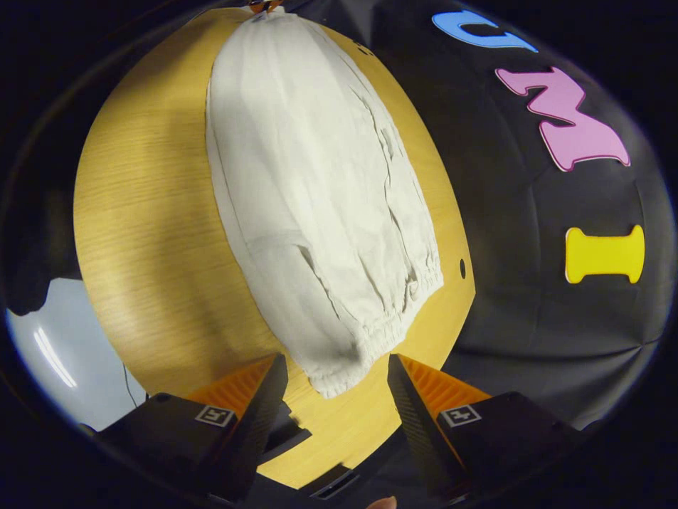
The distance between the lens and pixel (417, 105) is 601 millimeters.
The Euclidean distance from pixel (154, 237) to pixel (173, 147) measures 70 millimeters.
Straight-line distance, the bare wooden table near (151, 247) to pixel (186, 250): 23 millimeters.
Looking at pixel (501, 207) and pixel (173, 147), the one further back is pixel (501, 207).
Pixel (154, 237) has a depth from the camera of 97 millimeters.
